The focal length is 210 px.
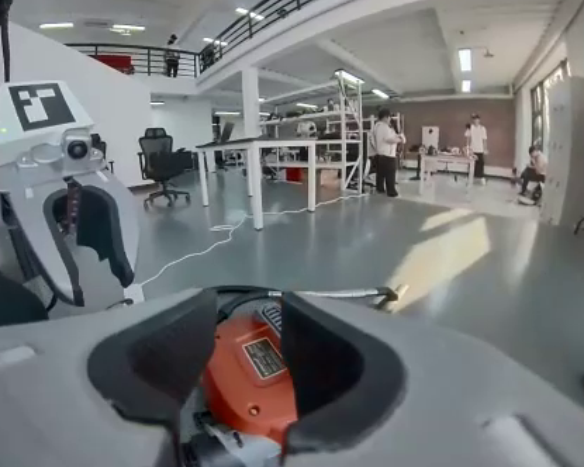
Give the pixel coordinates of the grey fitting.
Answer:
(221, 450)

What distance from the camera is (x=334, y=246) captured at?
1.480m

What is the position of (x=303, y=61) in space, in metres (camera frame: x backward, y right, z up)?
(-3.583, 0.386, 3.563)

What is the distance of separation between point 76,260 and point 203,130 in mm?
5925

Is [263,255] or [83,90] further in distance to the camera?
[83,90]

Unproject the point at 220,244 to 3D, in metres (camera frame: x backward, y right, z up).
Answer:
(-1.497, -0.514, -0.088)

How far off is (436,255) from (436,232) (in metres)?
0.413

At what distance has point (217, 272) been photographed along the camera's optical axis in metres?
1.173

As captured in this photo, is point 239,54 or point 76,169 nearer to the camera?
point 76,169

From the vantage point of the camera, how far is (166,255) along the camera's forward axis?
4.264 ft

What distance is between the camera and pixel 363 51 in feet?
10.518

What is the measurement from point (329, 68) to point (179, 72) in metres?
4.090

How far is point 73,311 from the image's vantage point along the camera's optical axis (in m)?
0.708

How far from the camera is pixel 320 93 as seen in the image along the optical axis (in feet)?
10.472

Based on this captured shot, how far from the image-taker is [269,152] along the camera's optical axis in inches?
160.73

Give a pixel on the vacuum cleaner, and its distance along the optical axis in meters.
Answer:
[251,380], 0.246 meters

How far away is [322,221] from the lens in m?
1.933

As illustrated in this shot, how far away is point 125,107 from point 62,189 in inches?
169.45

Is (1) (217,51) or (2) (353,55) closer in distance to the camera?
(2) (353,55)
